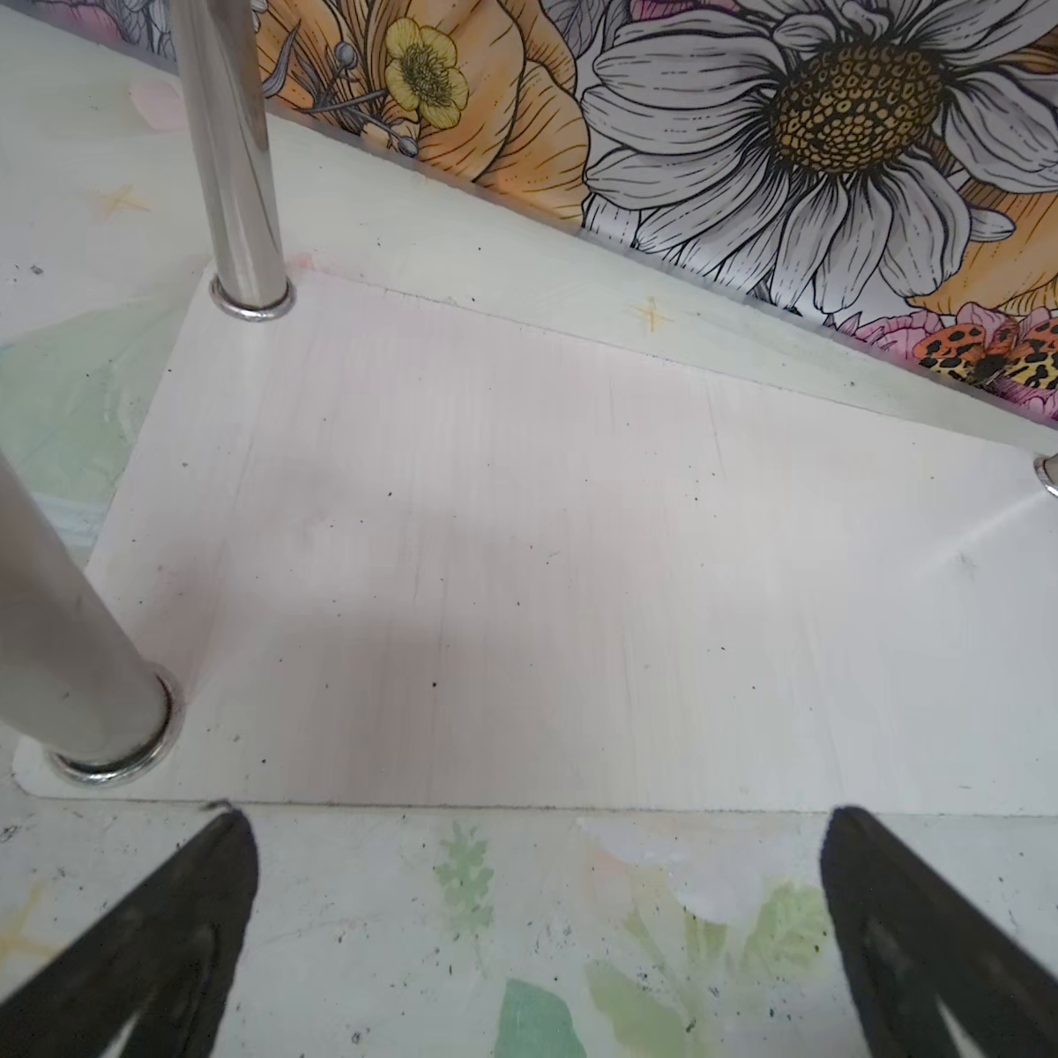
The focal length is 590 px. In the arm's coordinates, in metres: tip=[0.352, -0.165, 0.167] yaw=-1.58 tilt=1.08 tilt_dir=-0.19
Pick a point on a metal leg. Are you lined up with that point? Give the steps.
Metal leg: pixel (227, 148)
Going straight down, the gripper lands at: (404, 897)
Offset right in the image ~ -0.097 m
Offset up in the image ~ 0.184 m
Image right, in the arm's axes = (cos(yaw), sin(yaw)) = (cos(-1.58), sin(-1.58)) = (-0.009, -1.000)
Image up, in the arm's axes = (-sin(yaw), cos(yaw)) = (1.000, -0.009)
Move = offset right * image right + offset up * image up = -0.097 * (-0.009, -1.000) + 0.184 * (1.000, -0.009) = (0.185, 0.095) m
Target = tip + move = (0.352, -0.165) + (0.185, 0.095) = (0.537, -0.070) m
Length of the move = sqrt(0.185**2 + 0.095**2) = 0.208 m
Lined up (within 0.02 m)? 0.208 >= 0.02, so no
